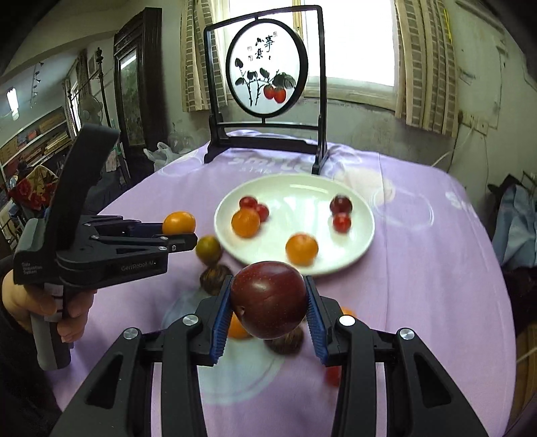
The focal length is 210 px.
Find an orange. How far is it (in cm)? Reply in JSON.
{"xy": [301, 248], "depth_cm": 25.8}
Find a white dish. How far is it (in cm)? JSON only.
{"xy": [297, 201], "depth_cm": 39.1}
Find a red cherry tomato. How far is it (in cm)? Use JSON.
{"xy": [342, 220], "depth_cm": 30.5}
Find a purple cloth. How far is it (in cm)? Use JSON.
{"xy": [429, 275], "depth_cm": 23.4}
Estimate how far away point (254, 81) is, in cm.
47.1
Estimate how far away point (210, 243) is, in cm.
28.2
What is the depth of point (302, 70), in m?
0.357
